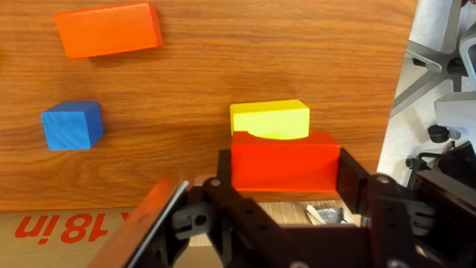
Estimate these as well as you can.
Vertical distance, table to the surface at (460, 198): 14.8 centimeters
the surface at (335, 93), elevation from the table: 0.0 centimeters
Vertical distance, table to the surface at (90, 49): 3.0 centimeters
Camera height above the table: 22.8 centimeters
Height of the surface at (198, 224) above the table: 13.1 centimeters
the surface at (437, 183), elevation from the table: 13.7 centimeters
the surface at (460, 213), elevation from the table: 15.2 centimeters
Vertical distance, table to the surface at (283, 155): 9.1 centimeters
